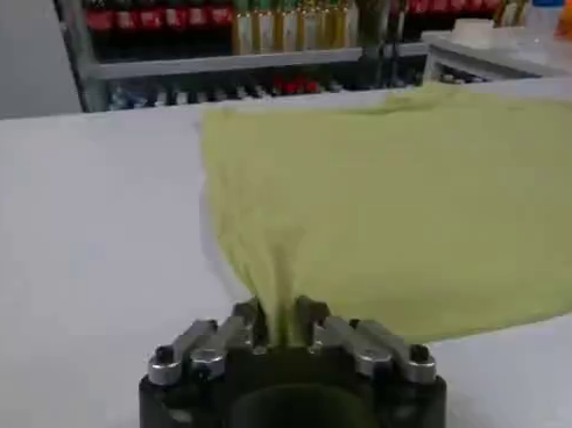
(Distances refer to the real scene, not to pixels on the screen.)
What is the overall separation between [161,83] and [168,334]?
51.94 inches

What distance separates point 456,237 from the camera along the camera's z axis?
1.010 ft

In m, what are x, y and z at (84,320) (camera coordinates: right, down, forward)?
(-0.130, 0.069, 0.235)

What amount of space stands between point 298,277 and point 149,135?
31.1 cm

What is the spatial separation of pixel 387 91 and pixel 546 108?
21.8cm

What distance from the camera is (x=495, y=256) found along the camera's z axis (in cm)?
29.1

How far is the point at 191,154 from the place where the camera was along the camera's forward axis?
436 mm

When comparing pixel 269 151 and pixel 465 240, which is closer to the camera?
pixel 465 240

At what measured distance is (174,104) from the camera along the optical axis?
49.51 inches

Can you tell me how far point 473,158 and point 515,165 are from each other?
0.130ft

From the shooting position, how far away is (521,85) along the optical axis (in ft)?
2.262

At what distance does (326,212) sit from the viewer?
334mm

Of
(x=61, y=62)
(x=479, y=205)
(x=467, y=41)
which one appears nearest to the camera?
(x=479, y=205)

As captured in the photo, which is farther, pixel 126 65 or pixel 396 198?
pixel 126 65

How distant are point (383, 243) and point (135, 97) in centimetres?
125.7

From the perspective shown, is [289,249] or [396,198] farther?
[396,198]

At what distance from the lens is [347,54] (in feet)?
4.304

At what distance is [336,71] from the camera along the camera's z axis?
4.961 feet

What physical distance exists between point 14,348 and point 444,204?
13.39 inches

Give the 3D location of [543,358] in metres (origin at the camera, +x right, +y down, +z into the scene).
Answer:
(0.146, 0.083, 0.231)

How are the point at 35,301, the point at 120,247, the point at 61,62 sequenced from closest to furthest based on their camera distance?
the point at 35,301
the point at 120,247
the point at 61,62

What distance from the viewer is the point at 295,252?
287 mm

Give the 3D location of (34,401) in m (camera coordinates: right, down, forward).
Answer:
(-0.132, 0.099, 0.189)
